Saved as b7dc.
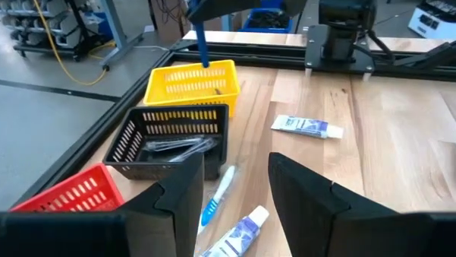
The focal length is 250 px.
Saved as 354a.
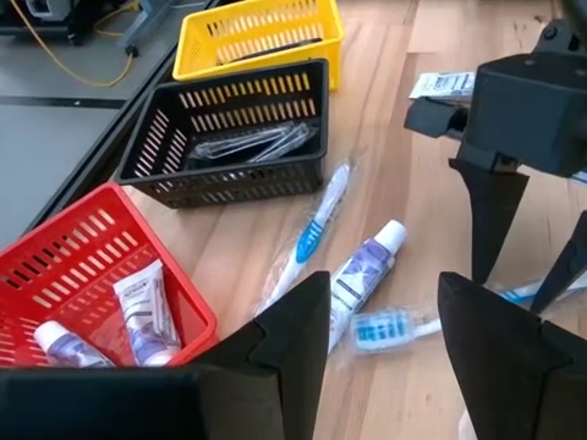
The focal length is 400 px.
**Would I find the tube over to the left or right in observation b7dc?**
right

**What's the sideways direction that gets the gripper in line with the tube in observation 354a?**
left

